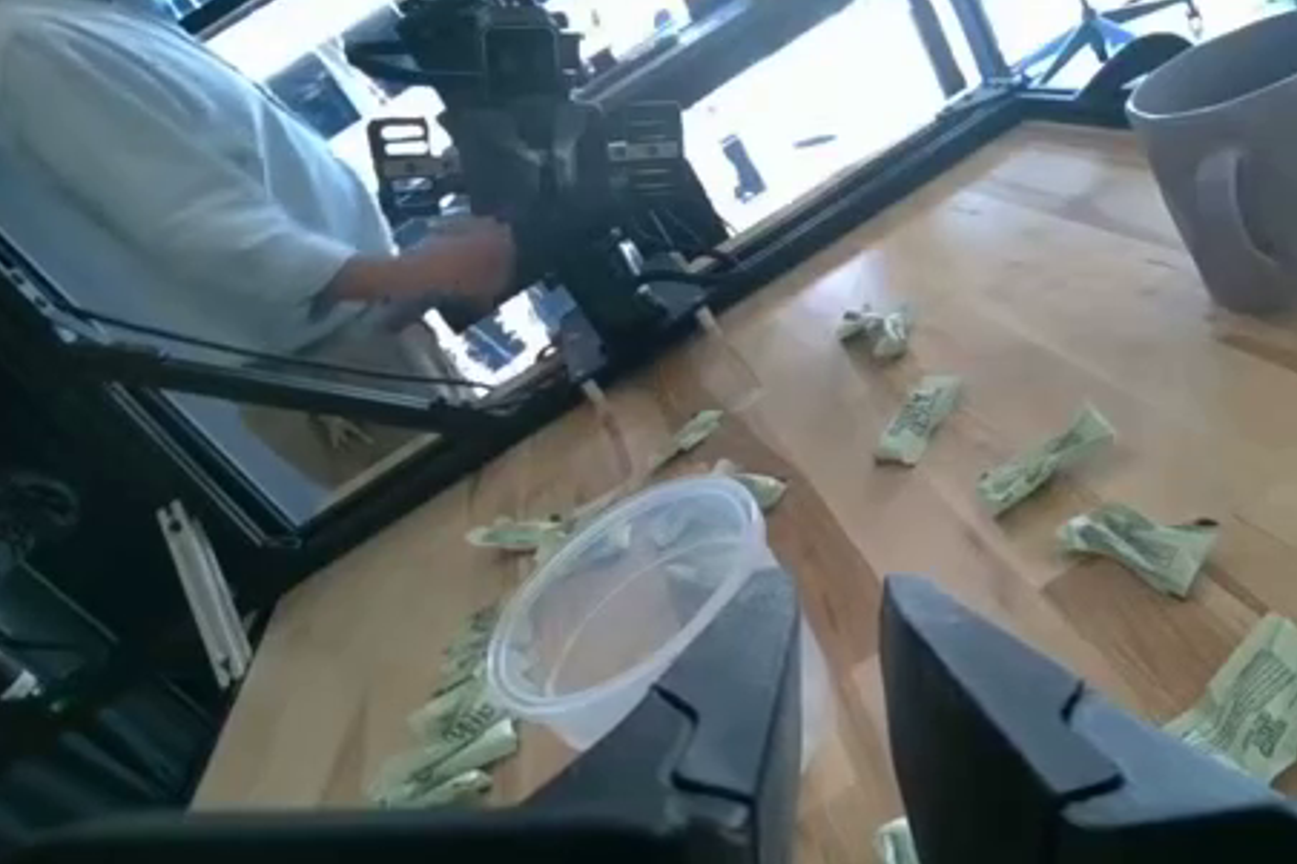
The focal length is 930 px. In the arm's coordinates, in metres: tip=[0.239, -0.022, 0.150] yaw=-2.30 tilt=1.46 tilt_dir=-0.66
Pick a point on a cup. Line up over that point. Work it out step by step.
Cup: at (1252, 113)
Spot straight below the gripper: below the image
Gap right in the image ≈ 0.155 m
Gap up in the image ≈ 0.268 m
Image right, in the arm's axes = (cos(yaw), sin(yaw)) = (cos(-2.30), sin(-2.30)) = (-0.666, -0.746)
Image up, in the arm's axes = (-sin(yaw), cos(yaw)) = (0.746, -0.666)
Move = gap right · image right + gap up · image up = 0.155 · (-0.666, -0.746) + 0.268 · (0.746, -0.666) = (0.097, -0.294) m
Target = tip + move = (0.239, -0.022) + (0.097, -0.294) = (0.336, -0.316) m
Length of the move = √(0.097² + (-0.294)²) = 0.310 m
Lined up to begin with (within 0.02 m)? 0.310 ≥ 0.02, so no
